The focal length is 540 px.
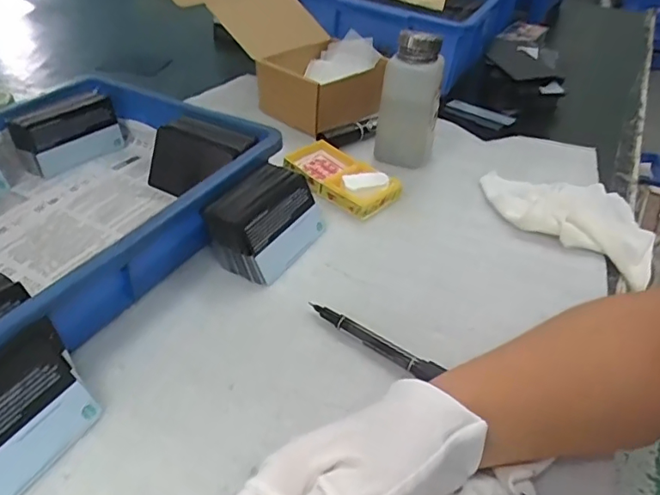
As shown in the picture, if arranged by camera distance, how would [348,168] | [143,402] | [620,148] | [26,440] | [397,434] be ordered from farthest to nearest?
[620,148] > [348,168] > [143,402] > [26,440] > [397,434]

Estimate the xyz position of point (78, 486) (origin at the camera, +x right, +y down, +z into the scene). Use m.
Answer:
(-0.133, 0.126, 0.284)

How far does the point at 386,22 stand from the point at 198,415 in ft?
1.605

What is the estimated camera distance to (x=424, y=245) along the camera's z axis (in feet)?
1.513

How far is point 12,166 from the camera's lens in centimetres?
49.3

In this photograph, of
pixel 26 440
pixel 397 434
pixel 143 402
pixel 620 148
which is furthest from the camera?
pixel 620 148

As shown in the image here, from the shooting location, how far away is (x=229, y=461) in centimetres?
30.2

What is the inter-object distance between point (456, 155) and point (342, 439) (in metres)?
0.399

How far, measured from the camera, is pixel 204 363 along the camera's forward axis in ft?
1.137

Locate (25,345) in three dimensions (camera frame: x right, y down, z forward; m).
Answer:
(-0.168, 0.054, 0.297)

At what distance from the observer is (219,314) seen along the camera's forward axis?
0.388m

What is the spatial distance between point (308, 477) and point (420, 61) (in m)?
0.384

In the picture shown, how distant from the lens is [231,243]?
1.304ft

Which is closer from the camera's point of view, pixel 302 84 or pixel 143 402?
pixel 143 402

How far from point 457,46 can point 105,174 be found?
407mm

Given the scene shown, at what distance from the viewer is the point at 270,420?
1.056 ft

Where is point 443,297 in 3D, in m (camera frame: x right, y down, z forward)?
(0.087, 0.039, 0.416)

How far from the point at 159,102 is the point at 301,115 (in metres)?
0.151

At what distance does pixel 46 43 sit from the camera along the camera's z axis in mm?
1091

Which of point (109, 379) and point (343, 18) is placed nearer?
point (109, 379)

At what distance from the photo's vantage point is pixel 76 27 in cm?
106.2

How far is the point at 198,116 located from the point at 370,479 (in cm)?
37.5

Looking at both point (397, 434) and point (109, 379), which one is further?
point (109, 379)
